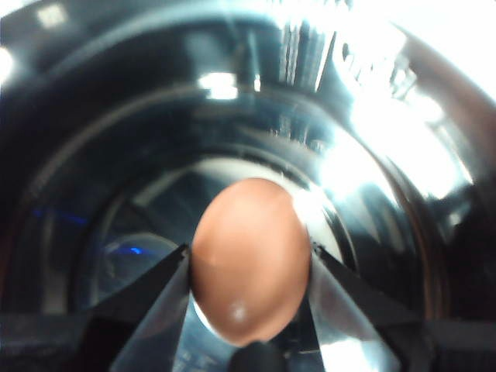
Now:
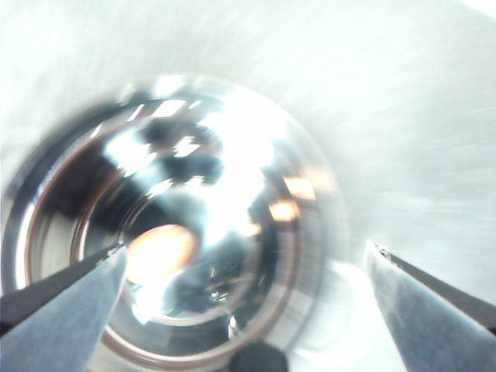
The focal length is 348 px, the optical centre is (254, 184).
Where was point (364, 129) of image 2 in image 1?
out of view
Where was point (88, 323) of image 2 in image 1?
on the gripper
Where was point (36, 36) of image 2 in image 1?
out of view
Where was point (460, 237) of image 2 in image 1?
out of view
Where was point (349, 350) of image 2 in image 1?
out of view
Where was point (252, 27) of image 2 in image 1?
out of view
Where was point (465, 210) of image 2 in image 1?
out of view
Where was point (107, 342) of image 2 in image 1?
on the gripper
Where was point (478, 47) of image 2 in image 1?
out of view
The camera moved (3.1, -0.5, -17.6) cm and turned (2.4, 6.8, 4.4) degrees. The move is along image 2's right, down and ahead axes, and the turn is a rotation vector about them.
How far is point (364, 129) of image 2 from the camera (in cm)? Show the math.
Match in image 1: out of view, so can't triangulate
Estimated depth ≈ 40.4 cm
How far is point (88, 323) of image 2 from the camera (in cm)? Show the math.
Match in image 1: it moves with the camera, so can't triangulate
Estimated depth ≈ 9.0 cm
